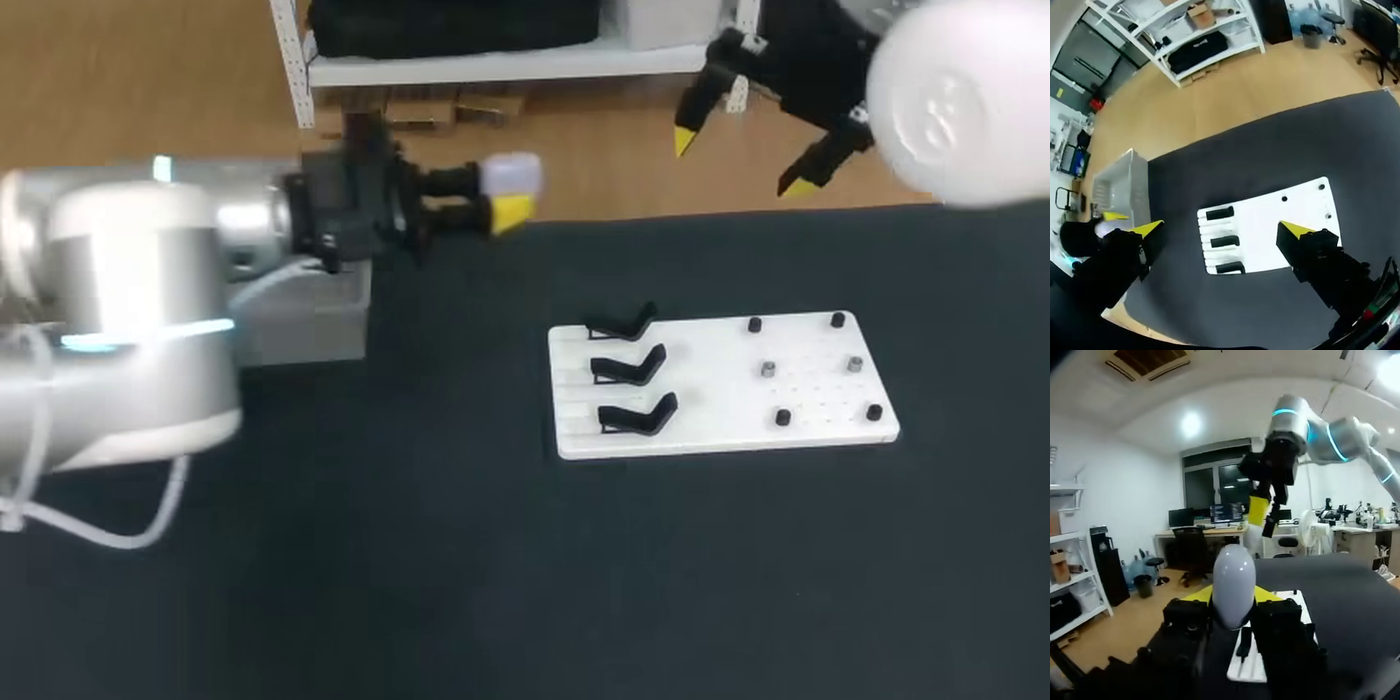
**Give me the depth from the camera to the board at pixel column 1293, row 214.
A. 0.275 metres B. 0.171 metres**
A. 0.275 metres

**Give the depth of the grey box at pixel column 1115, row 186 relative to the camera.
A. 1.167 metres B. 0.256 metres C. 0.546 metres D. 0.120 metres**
C. 0.546 metres

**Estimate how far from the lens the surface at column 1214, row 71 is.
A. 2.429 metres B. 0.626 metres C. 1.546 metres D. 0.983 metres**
C. 1.546 metres

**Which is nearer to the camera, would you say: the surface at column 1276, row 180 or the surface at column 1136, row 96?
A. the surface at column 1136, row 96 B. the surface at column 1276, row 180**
B. the surface at column 1276, row 180

